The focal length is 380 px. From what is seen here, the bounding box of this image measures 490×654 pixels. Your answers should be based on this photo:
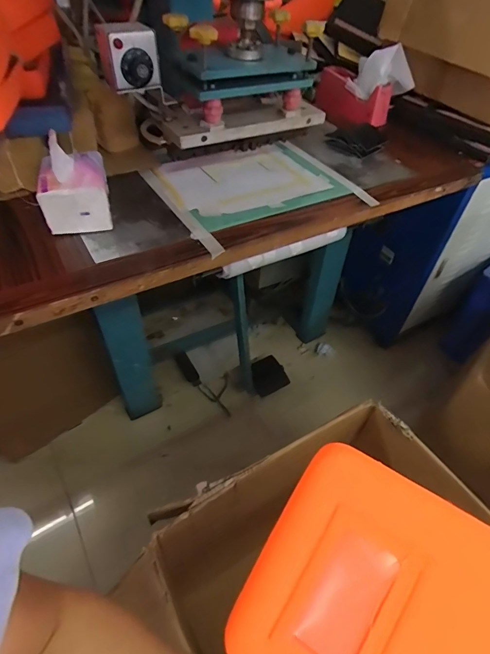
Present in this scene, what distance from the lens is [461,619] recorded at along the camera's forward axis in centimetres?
24.6

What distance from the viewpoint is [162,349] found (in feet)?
4.405

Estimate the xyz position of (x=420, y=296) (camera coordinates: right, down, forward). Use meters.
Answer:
(0.576, -0.100, 1.248)

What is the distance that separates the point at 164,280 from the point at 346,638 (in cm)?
45.4

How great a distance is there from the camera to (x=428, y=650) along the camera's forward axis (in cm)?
24.6

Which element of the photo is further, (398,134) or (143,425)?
(143,425)

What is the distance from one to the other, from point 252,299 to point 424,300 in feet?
1.921

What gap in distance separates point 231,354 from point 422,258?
0.703 metres

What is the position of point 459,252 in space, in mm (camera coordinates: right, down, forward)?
(661, -230, 1172)

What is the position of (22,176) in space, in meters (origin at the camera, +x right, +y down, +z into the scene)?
(-0.394, -0.267, 0.675)

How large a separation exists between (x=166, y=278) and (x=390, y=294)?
98.6 centimetres

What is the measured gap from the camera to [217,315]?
4.856 feet

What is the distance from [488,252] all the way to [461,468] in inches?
30.76

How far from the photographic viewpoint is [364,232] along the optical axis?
3.915 ft

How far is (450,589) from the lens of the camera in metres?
0.250

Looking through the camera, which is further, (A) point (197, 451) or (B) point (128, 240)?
(A) point (197, 451)

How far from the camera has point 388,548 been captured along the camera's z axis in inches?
10.46

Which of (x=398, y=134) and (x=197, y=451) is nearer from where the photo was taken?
(x=398, y=134)

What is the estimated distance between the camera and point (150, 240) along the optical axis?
591 mm

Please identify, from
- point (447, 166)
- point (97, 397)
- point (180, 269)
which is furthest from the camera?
point (97, 397)

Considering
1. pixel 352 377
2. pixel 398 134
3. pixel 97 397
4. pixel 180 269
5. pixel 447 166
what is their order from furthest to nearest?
pixel 352 377 > pixel 97 397 > pixel 398 134 > pixel 447 166 > pixel 180 269

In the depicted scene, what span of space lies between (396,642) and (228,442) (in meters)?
0.968

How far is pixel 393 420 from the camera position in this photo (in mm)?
648
